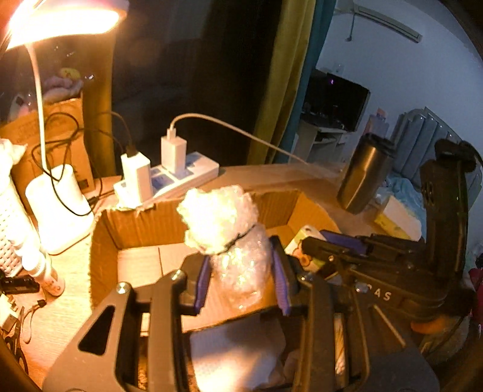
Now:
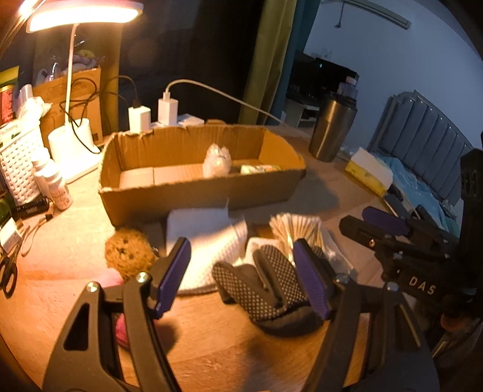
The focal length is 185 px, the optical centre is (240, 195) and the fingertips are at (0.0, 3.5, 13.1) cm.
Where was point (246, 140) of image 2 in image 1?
[276, 206]
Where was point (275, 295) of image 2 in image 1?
out of view
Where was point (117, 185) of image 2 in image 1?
[115, 276]
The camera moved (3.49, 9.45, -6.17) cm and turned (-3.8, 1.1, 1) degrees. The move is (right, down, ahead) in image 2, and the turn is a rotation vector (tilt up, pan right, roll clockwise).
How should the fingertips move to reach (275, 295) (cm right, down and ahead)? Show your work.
Same point in image 1: out of view, so can't triangulate
Estimated depth: about 14.0 cm
Right of the camera: about 3.0 cm
Down from the camera: about 8.6 cm
Offset = (right, down, depth) - fingertips = (3.0, 8.6, 14.0) - (0.0, 3.5, 13.1) = (3.0, 5.1, 0.9) cm
Between the fingers? no
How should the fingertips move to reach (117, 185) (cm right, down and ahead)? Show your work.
Same point in image 1: (115, 276)
Lens distortion: too large to triangulate
Estimated depth: about 22.0 cm
Right of the camera: about -17.3 cm
Down from the camera: about -1.3 cm
Offset = (right, down, depth) - fingertips = (-17.3, -1.3, 22.0) - (0.0, 3.5, 13.1) = (-17.3, -4.8, 8.9) cm
Between the fingers? no
